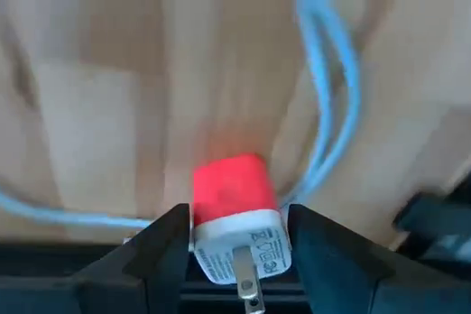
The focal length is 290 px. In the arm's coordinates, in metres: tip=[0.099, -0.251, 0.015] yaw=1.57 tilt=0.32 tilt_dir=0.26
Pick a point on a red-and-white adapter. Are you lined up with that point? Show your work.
Red-and-white adapter: pixel (230, 195)
Going straight down, the gripper lands at: (237, 215)
Offset right in the picture ~ -0.002 m
Offset up in the picture ~ 0.009 m
Picture right, in the arm's axes = (cos(yaw), sin(yaw)) = (cos(1.57), sin(1.57)) = (0.001, 1.000)
Picture up, in the arm's axes = (-sin(yaw), cos(yaw)) = (-1.000, 0.001)
Move = offset right * picture right + offset up * picture up = -0.002 * (0.001, 1.000) + 0.009 * (-1.000, 0.001) = (-0.009, -0.002) m
New position = tip + move = (0.099, -0.251) + (-0.009, -0.002) = (0.090, -0.253) m
Length of the move = sqrt((-0.009)**2 + (-0.002)**2) = 0.009 m
Lined up (within 0.02 m)? 0.009 < 0.02, so yes
